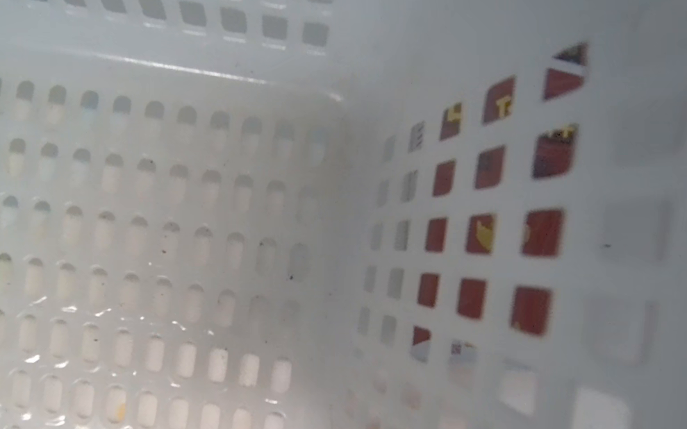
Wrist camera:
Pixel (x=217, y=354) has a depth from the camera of fourteen centimetres.
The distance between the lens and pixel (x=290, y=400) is fifteen centimetres.
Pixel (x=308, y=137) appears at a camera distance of sixteen centimetres.
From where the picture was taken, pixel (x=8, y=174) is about fourteen centimetres away.
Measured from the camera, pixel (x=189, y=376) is fourteen centimetres away.
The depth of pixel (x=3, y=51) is fifteen centimetres.
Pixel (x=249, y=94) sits fifteen centimetres from the camera.
